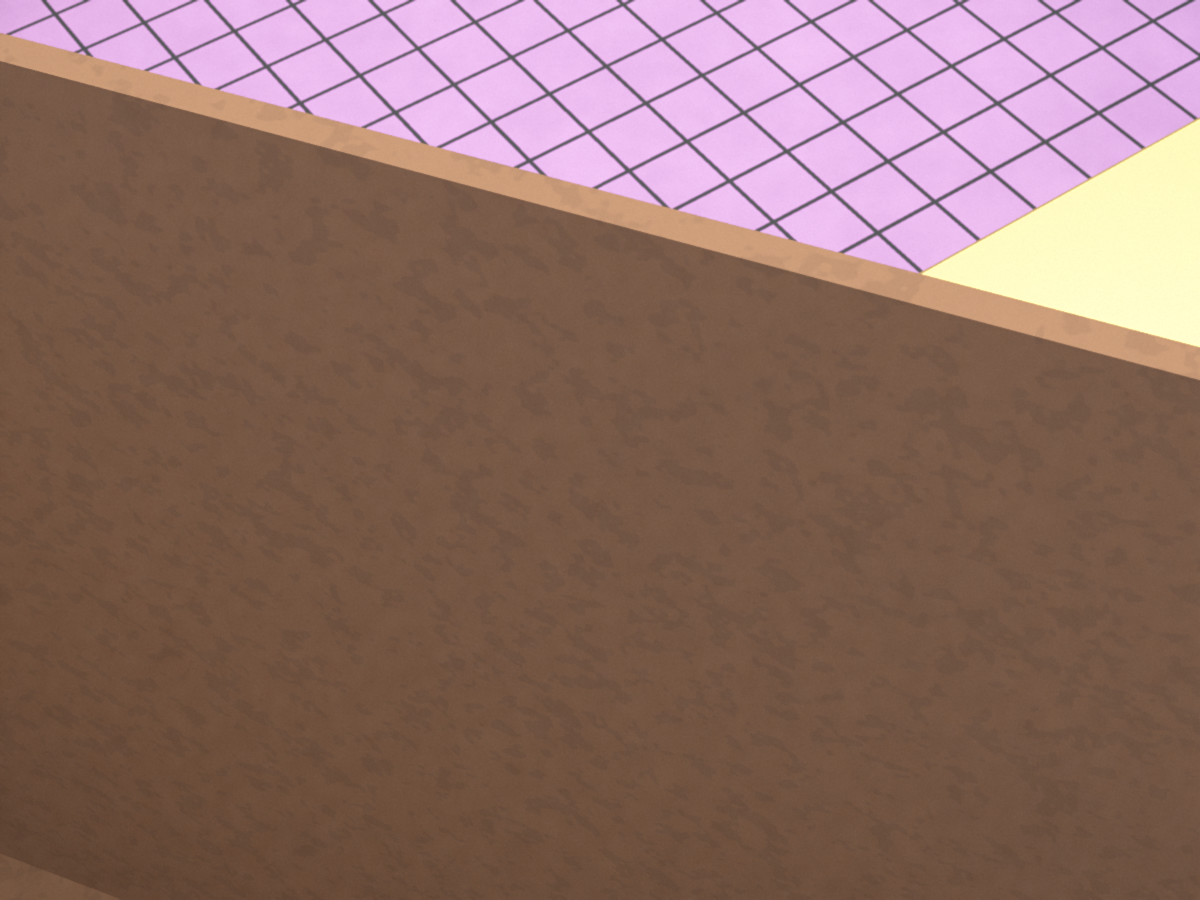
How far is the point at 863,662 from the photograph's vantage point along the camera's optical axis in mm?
255

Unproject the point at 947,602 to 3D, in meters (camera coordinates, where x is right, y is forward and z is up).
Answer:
(0.038, 0.240, -0.017)

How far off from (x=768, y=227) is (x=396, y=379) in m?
1.290

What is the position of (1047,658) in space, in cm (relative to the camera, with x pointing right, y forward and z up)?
(5.0, 24.1, -2.3)

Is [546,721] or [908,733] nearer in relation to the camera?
[908,733]

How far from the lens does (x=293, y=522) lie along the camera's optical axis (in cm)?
28.3

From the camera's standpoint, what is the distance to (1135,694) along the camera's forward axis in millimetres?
239

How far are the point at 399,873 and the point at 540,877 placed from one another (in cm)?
3.1

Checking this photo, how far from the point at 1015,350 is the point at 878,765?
0.081 meters

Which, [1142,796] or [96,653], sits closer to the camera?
[1142,796]

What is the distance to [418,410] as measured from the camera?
25.3 centimetres

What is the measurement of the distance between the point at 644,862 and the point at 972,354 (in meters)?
0.130

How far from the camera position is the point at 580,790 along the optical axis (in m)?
0.307

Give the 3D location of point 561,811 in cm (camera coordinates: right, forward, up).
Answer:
(-0.6, 31.4, -5.2)

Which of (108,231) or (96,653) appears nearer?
(108,231)

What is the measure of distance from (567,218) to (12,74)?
0.215ft

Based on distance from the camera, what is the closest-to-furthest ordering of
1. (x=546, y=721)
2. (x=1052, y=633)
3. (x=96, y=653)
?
(x=1052, y=633) < (x=546, y=721) < (x=96, y=653)

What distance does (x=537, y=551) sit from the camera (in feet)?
0.870

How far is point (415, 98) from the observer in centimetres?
162.2

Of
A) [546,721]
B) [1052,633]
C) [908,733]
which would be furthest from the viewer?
[546,721]

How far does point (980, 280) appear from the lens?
0.510 m

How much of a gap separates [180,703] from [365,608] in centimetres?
5.9

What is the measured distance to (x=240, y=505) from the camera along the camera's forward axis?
28.5 centimetres
